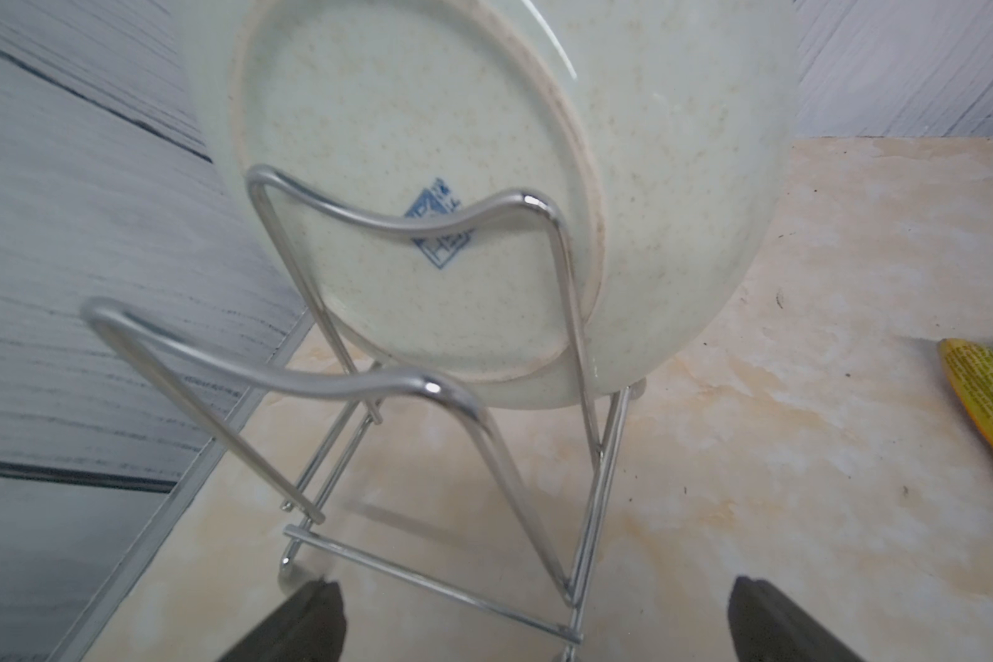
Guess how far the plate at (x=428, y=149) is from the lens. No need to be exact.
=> 10 centimetres.
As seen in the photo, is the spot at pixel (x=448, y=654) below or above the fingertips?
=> Below.
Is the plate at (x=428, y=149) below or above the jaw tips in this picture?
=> Above.
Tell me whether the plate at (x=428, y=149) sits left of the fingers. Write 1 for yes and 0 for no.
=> 1
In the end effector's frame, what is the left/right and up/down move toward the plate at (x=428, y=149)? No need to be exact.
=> Left 2 centimetres; up 8 centimetres.
